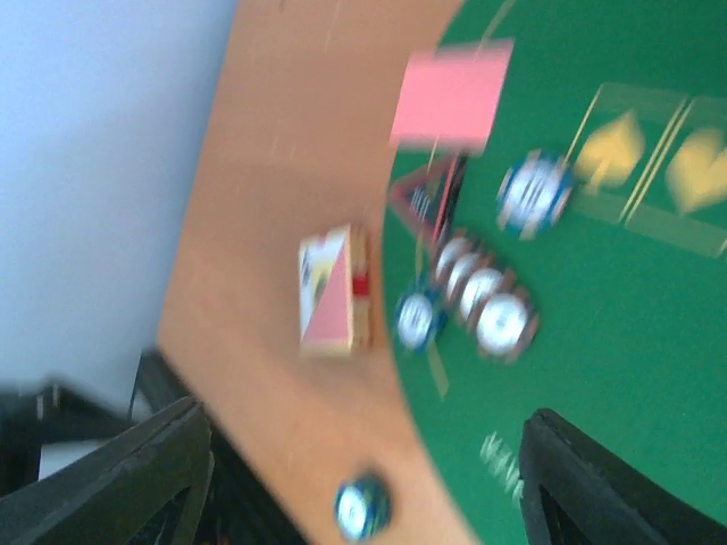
The off-center distance of the pink-backed card from the gripper centerline is 6 cm right.
In the gripper's camera frame, the direction toward the pink-backed card is up.
